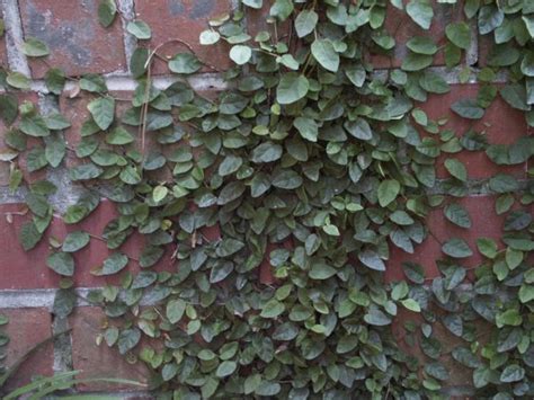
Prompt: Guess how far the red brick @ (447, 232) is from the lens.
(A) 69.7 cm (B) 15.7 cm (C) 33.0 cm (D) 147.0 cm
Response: A

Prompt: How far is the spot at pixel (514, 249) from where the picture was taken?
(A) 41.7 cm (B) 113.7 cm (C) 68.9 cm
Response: C

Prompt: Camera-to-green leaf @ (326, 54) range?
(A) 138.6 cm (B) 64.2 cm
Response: B

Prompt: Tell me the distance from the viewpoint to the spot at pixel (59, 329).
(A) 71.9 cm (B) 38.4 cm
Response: A

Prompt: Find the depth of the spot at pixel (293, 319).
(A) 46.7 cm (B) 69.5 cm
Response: B

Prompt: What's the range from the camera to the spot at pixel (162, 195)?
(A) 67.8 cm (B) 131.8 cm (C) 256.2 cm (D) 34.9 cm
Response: A

